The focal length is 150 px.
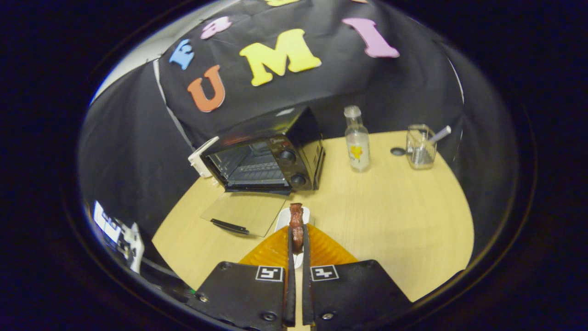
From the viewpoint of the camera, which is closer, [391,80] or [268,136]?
[268,136]

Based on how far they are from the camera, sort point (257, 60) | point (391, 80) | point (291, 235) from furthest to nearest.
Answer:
point (257, 60)
point (391, 80)
point (291, 235)

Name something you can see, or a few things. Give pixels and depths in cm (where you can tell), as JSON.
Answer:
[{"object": "small dark lid", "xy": [397, 151], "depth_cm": 39.7}, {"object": "small white dish", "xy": [281, 221], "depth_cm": 30.3}, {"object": "spoon", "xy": [441, 135]}, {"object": "oven", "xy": [264, 158], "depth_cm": 57.1}, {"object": "white toaster", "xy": [197, 160]}, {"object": "clear bottle", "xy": [357, 142]}]

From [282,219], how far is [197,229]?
1.194 ft

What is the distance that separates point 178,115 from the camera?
0.79 m

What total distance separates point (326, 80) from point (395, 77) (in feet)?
1.04

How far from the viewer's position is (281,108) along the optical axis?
0.65 meters

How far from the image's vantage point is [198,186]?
0.71 m

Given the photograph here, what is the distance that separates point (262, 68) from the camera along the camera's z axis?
52.7 centimetres

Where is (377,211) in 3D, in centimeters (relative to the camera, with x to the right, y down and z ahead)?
(17.7, 10.6, 27.1)

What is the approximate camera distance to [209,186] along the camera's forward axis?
0.66 meters

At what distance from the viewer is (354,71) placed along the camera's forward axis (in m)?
0.45

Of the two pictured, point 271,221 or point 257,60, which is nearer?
point 271,221

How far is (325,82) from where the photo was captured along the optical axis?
0.52m

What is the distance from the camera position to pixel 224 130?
812mm

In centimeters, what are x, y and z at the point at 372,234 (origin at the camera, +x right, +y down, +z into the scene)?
(15.0, 14.6, 23.1)

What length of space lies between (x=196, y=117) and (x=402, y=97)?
1.19 m

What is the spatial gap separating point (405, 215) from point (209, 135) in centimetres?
110.1
